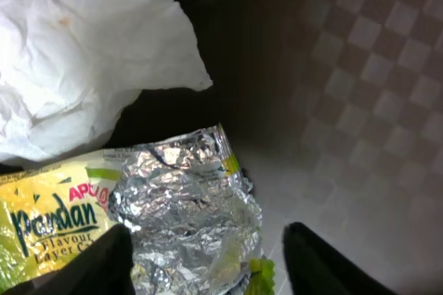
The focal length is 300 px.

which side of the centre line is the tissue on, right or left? left
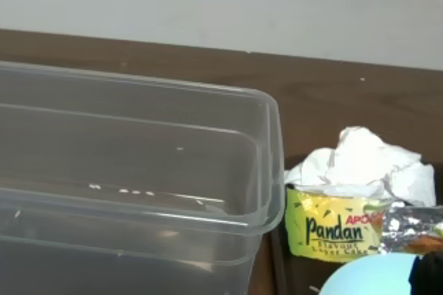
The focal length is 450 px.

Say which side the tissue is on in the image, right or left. right
